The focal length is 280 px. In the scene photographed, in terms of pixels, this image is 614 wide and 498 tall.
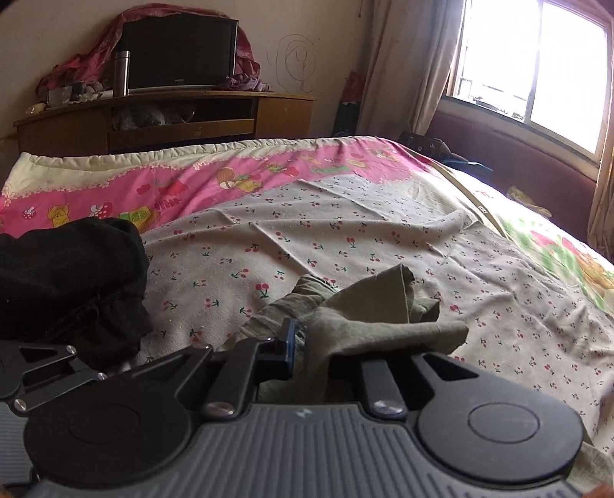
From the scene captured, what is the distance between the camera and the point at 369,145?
1014 millimetres

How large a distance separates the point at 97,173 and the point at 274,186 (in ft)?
1.18

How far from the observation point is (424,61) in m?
1.64

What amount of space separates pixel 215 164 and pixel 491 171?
1.59 metres

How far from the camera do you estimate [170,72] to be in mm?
1062

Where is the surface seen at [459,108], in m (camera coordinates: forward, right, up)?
(1.702, 1.179, 1.127)

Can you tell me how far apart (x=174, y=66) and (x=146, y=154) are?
2.940 ft

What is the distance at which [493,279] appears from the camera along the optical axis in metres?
0.35

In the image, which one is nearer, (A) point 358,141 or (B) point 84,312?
(B) point 84,312

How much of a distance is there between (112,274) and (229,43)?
155.1cm

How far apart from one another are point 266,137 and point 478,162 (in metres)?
1.46

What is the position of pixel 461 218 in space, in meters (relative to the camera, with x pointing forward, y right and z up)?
(0.478, 0.299, 0.073)

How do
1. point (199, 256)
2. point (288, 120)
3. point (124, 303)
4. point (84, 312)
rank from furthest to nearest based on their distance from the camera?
point (288, 120) > point (199, 256) > point (124, 303) > point (84, 312)

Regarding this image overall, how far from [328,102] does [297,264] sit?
88.05 inches

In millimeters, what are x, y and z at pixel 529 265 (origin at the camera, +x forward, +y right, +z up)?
(396, 408, -14)

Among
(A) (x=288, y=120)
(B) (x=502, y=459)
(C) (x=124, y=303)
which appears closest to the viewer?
(B) (x=502, y=459)

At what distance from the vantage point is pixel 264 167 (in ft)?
2.06

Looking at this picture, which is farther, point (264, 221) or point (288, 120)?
point (288, 120)

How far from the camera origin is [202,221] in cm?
34.8

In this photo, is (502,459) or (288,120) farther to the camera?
(288,120)

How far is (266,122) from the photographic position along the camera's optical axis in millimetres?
1208

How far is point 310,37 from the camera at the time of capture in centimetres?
162.1

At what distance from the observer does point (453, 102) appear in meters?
1.73
